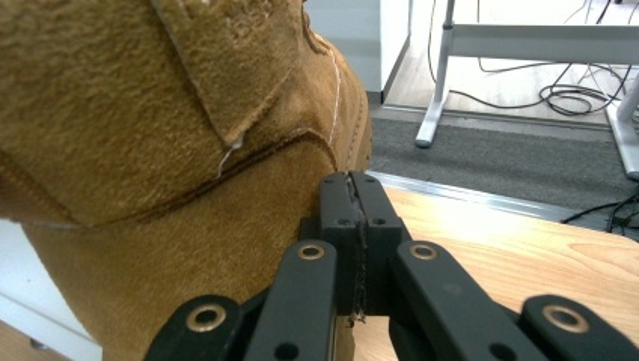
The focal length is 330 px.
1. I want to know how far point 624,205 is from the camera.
42.5 inches
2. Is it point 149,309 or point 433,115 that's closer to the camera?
Point 149,309
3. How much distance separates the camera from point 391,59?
69.1 inches
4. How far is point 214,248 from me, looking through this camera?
4.2 inches
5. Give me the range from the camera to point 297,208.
4.4 inches
